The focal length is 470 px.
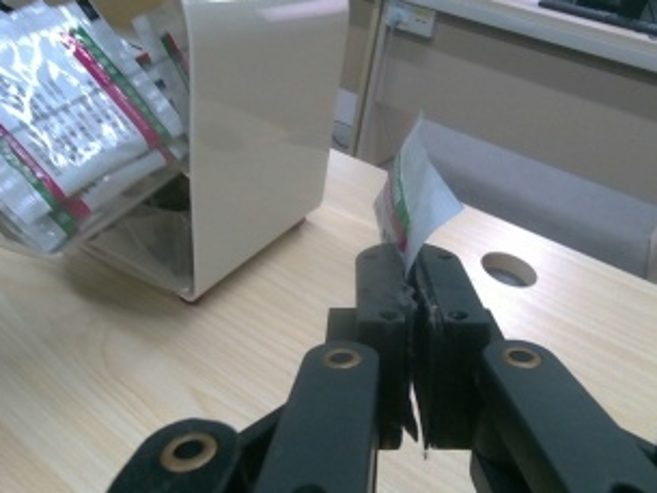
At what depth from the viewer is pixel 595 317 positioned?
35.7 cm

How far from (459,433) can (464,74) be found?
61.87 inches

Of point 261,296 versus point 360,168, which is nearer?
point 261,296

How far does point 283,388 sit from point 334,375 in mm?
213

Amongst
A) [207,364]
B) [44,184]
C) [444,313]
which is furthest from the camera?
[207,364]

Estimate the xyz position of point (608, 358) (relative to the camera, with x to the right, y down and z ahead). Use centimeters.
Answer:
(20.1, 8.0, 32.0)

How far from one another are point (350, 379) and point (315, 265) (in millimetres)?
298

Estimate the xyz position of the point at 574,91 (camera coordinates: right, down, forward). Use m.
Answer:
(0.723, -0.456, 1.327)

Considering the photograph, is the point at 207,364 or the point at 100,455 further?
the point at 207,364

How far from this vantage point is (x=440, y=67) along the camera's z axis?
151.0cm

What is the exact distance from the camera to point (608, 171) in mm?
1372

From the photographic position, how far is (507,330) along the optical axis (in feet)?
1.086

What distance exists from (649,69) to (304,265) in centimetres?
129.3

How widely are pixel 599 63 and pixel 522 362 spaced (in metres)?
1.492

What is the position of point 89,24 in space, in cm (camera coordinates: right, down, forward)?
(-10.6, -9.9, 21.5)

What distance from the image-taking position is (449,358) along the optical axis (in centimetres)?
7.6

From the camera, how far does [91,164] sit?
0.654 ft

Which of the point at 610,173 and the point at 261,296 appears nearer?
the point at 261,296

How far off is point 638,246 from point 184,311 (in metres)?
1.899

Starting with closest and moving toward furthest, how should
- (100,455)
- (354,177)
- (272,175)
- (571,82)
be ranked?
(100,455) → (272,175) → (354,177) → (571,82)

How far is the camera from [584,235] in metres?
1.729

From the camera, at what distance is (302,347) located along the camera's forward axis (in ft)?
0.966

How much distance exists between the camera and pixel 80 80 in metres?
0.205
